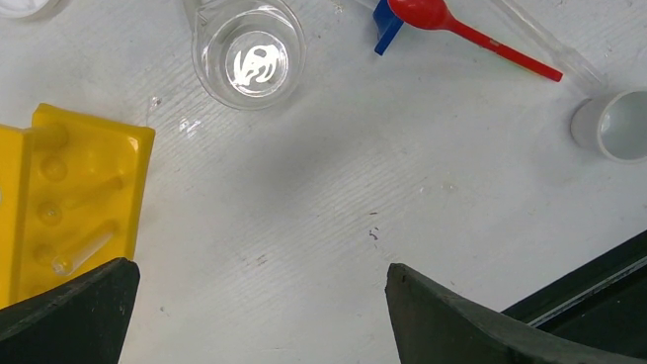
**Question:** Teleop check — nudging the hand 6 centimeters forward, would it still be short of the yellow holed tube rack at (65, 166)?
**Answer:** Yes.

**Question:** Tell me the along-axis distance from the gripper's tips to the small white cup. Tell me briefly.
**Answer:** 14.3 centimeters from the fingertips.

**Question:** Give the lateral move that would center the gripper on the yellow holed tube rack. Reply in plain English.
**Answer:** For the yellow holed tube rack: 13.5 centimeters to the left.

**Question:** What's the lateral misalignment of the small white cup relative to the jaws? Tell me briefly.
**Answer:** Around 22.7 centimeters to the right.

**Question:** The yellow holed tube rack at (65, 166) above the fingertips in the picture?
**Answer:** Yes.

